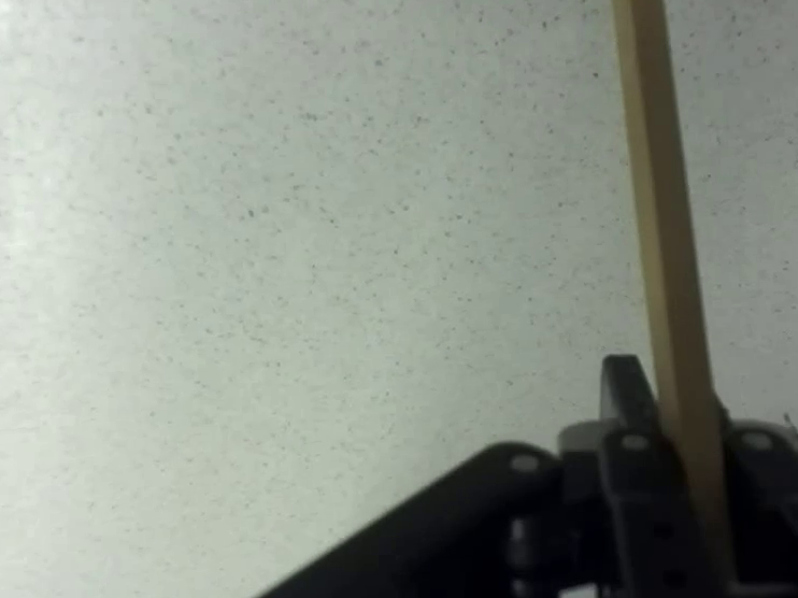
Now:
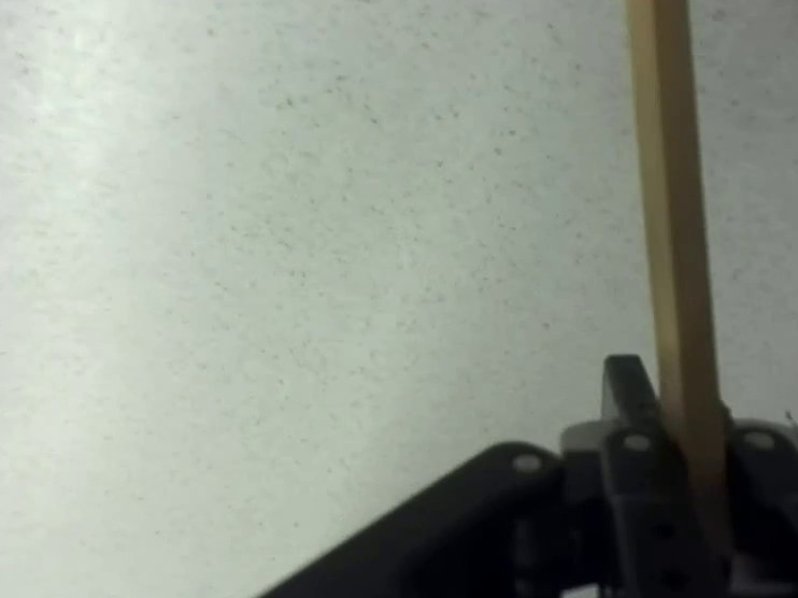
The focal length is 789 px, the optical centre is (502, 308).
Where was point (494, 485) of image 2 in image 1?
on the gripper
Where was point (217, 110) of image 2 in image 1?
[186, 229]
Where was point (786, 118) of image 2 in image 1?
[703, 179]
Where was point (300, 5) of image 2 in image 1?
[256, 131]
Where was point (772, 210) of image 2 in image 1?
[701, 257]
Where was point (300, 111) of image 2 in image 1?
[263, 221]
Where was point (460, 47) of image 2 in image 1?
[406, 151]
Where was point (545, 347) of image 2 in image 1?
[511, 401]
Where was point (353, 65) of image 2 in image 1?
[309, 176]
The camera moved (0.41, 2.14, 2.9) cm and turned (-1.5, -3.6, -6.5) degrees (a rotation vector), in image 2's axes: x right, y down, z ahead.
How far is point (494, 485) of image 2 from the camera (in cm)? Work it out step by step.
Match in image 1: it moves with the camera, so can't triangulate
Estimated depth ≈ 11.4 cm
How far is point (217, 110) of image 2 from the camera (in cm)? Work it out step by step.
Match in image 1: (186, 229)
Lens distortion: small
Corrected for the turn = (186, 229) rotated by (1.5, 3.6, 6.5) degrees = (253, 178)
Parallax in y = 178 - 110 = 68 px
Pixels from centre = 178 - 308 = -130 px
Depth = (focal length * move down - pixels from centre * move ahead) / parallax = (789 * 2.14 - (-130) * 2.9) / 68 = (1688.46 - (-377)) / 68 = 2065.46 / 68 = 30.4 cm
